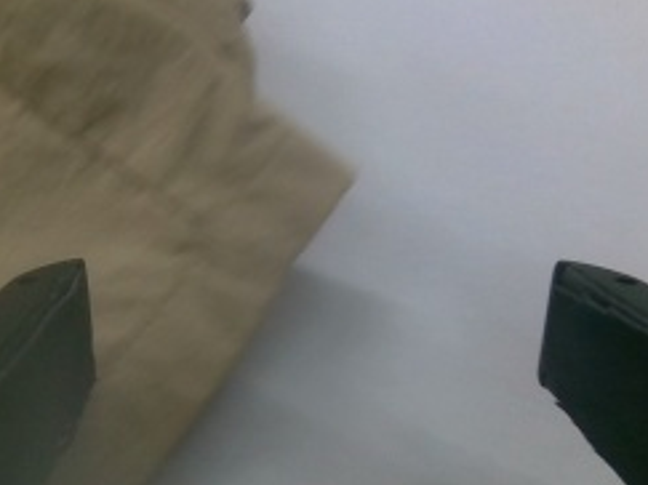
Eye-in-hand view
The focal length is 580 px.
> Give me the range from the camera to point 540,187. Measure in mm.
189 millimeters
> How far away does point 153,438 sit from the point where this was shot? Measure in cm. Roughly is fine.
12 centimeters
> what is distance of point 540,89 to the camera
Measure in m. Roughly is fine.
0.22 meters
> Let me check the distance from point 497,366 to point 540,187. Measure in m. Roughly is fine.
0.07 meters
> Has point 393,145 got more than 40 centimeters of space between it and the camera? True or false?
False
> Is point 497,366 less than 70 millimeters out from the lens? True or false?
False
